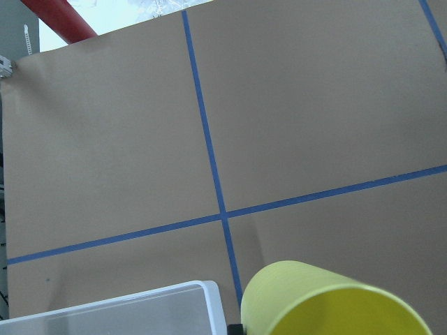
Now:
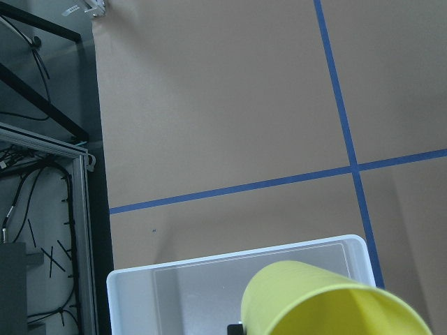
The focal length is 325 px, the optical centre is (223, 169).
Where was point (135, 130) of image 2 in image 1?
[34, 183]
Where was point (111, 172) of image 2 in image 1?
[11, 224]
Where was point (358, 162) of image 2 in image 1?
[227, 210]
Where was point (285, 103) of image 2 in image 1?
[167, 157]
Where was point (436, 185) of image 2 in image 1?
[290, 230]
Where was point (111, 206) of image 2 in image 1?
[9, 257]
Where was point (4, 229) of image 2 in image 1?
out of view
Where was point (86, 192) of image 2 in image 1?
hidden
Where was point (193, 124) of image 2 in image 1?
[87, 177]
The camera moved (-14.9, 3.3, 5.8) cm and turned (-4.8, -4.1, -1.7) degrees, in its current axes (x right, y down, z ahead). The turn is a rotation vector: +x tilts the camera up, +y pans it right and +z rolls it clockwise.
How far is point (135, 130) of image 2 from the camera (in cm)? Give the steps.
In image 1: (34, 183)
Lens distortion: small
Without the rotation = (34, 183) rotated by (4.8, 4.1, 1.7) degrees = (64, 151)
Parallax in x = 64 - 135 = -71 px
Pixels from centre = 64 - 223 = -159 px
Depth = (focal length × move right - pixels from centre × move ahead) / parallax = (325 × (-14.9) - (-159) × 5.8) / (-71) = (-4842.5 - (-922.2)) / (-71) = -3920.3 / (-71) = 55.2 cm
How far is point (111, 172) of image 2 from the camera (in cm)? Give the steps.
In image 1: (11, 224)
Lens distortion: small
Without the rotation = (11, 224) rotated by (4.8, 4.1, 1.7) degrees = (43, 189)
Parallax in x = 43 - 111 = -68 px
Pixels from centre = 43 - 223 = -180 px
Depth = (focal length × move right - pixels from centre × move ahead) / parallax = (325 × (-14.9) - (-180) × 5.8) / (-68) = (-4842.5 - (-1044)) / (-68) = -3798.5 / (-68) = 55.9 cm
